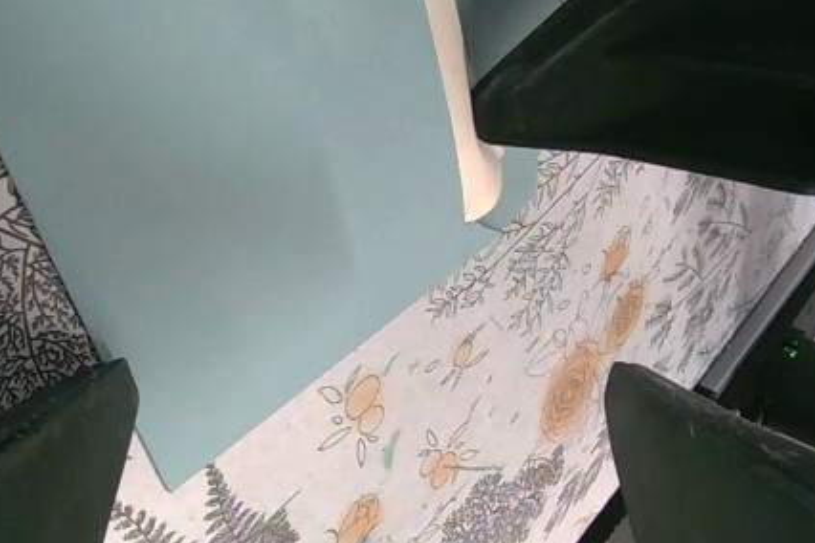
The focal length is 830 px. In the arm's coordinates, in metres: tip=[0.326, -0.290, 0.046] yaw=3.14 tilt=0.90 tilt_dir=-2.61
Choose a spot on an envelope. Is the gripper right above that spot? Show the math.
Envelope: pixel (211, 98)
Spot straight below the gripper: (238, 317)
Gap right in the image: about -0.003 m
Gap up in the image: about 0.047 m
Image right, in the arm's axes = (cos(yaw), sin(yaw)) = (cos(3.14), sin(3.14)) = (-1.000, 0.002)
Image up, in the arm's axes = (-sin(yaw), cos(yaw)) = (-0.002, -1.000)
Move = gap right * image right + gap up * image up = -0.003 * (-1.000, 0.002) + 0.047 * (-0.002, -1.000) = (0.003, -0.047) m
Target = tip + move = (0.326, -0.290) + (0.003, -0.047) = (0.329, -0.337) m
Length of the move = sqrt(0.003^2 + (-0.047)^2) = 0.047 m
Lined up (within 0.02 m)? 0.047 >= 0.02, so no
